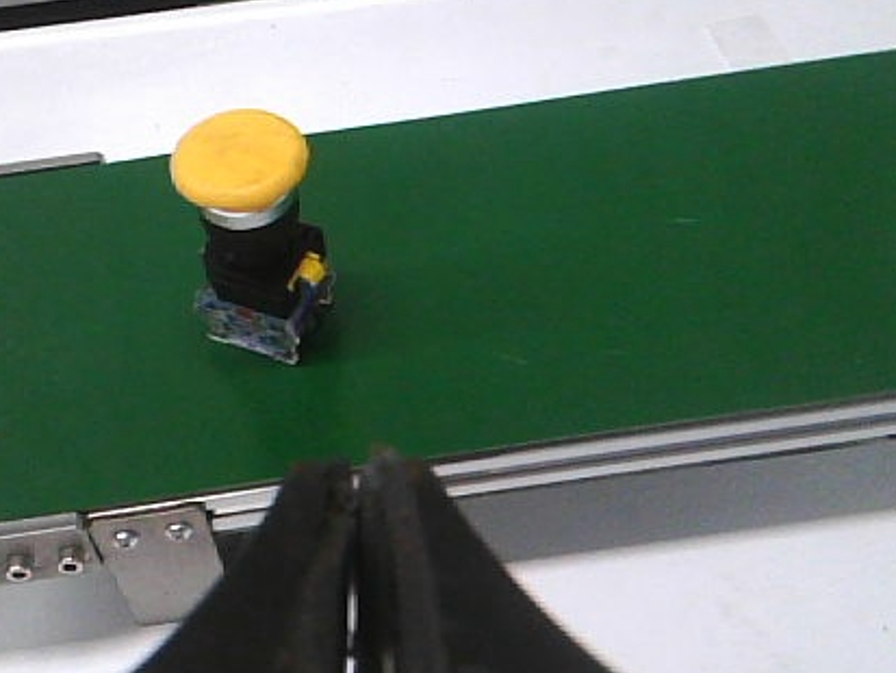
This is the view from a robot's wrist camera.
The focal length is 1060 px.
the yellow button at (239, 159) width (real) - 0.037 m.
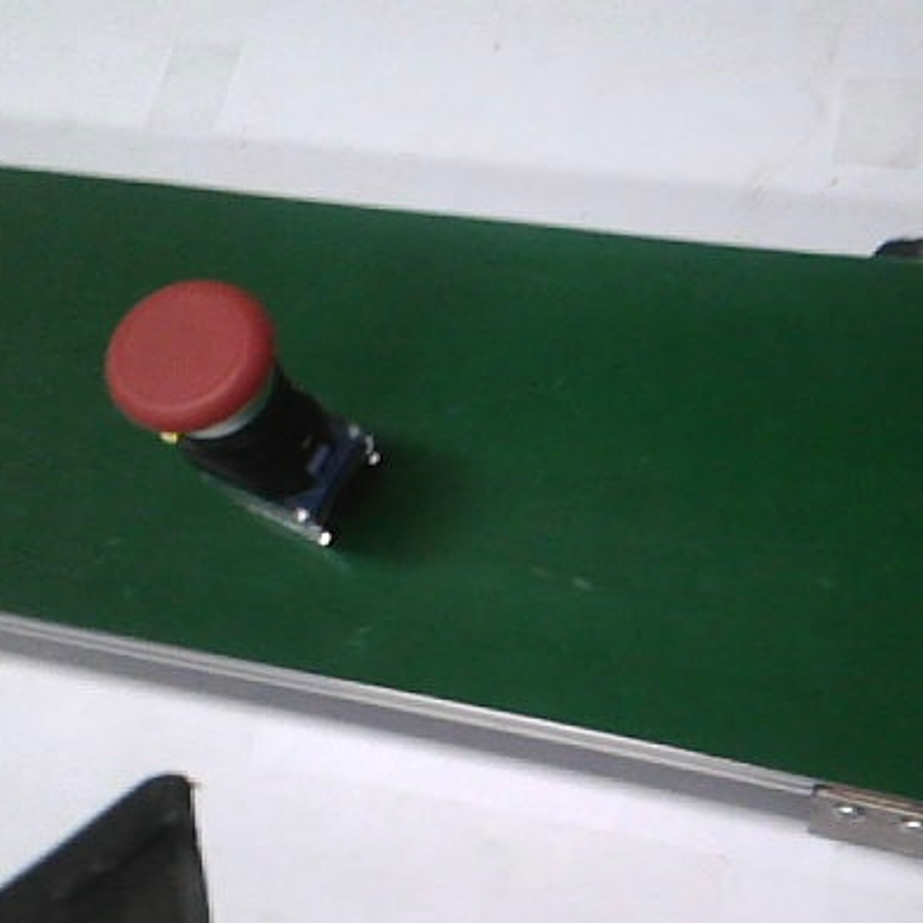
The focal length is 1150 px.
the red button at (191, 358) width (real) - 0.035 m.
